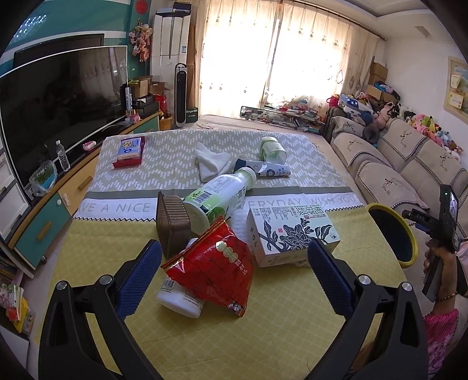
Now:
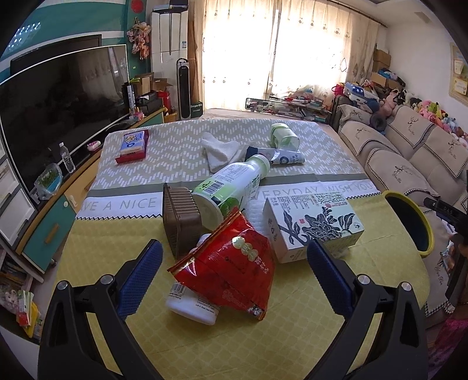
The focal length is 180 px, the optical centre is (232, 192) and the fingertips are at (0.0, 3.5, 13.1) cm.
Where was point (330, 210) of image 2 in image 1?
[308, 221]
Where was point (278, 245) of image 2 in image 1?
[258, 250]
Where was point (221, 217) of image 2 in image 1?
[208, 224]
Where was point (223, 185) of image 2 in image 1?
[211, 196]
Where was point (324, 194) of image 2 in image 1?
[304, 206]
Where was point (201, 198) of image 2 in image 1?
[191, 206]
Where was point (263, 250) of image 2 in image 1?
[242, 254]
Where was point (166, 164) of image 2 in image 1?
[160, 172]
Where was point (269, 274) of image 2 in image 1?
[248, 275]
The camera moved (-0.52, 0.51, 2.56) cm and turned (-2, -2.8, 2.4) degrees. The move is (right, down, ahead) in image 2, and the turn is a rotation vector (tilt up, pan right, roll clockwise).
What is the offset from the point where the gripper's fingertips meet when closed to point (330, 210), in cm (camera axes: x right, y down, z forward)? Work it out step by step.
Match in image 1: (308, 221)
Lens distortion: too large to triangulate
Depth ≈ 19.5 cm
Right of the camera ≈ 12.0 cm
Down from the camera ≈ 2.2 cm
From the fingertips = (right, down, depth) - fingertips = (12.0, 2.2, 19.5) - (0.0, 3.5, 13.1) = (12.0, -1.3, 6.4) cm
Between the fingers? no
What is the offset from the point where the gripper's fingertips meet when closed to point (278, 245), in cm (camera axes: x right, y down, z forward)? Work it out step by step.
Match in image 1: (258, 250)
Lens distortion: small
Corrected for the turn = (258, 250) rotated by (2, 2.8, -2.4) degrees = (269, 242)
Shift in x = 269 - 278 = -9 px, too small to triangulate
Depth ≈ 17.5 cm
Right of the camera ≈ 4.8 cm
Down from the camera ≈ 5.4 cm
From the fingertips = (right, down, depth) - fingertips = (4.8, 5.4, 17.5) - (0.0, 3.5, 13.1) = (4.8, 1.9, 4.4) cm
Between the fingers? no
